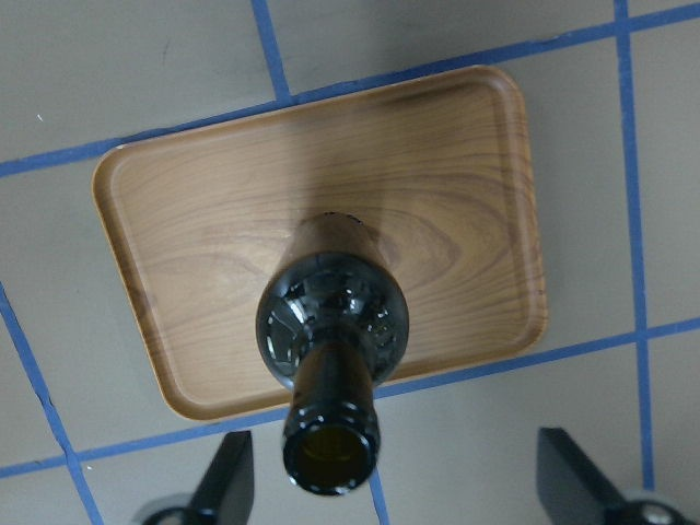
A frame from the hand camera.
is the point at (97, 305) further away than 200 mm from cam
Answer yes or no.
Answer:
yes
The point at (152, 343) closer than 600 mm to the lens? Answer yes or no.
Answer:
yes
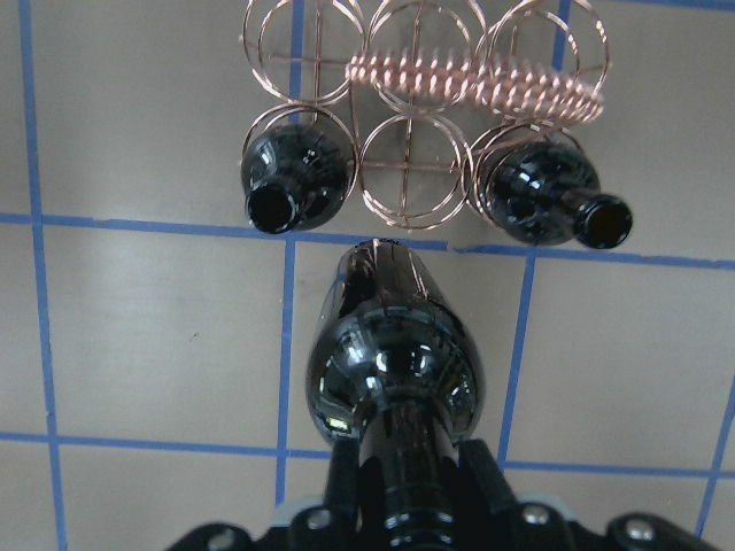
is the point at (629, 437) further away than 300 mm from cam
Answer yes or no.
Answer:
yes
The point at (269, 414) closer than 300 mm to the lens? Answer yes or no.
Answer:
no
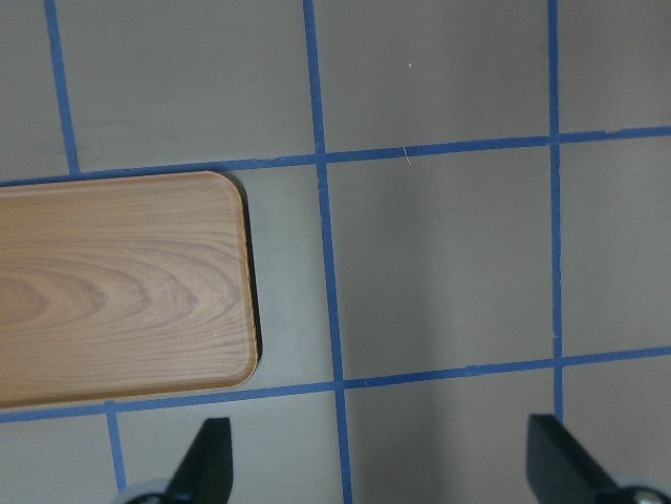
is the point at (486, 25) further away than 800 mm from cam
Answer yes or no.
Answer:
no
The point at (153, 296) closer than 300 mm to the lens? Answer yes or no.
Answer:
no
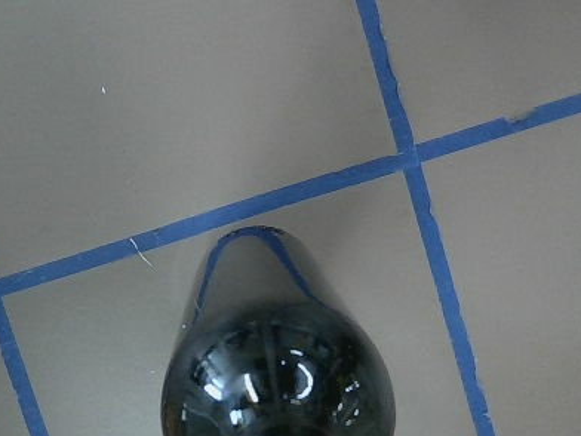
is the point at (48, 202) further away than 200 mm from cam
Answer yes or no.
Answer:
yes
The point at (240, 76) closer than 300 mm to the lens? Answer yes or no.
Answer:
no
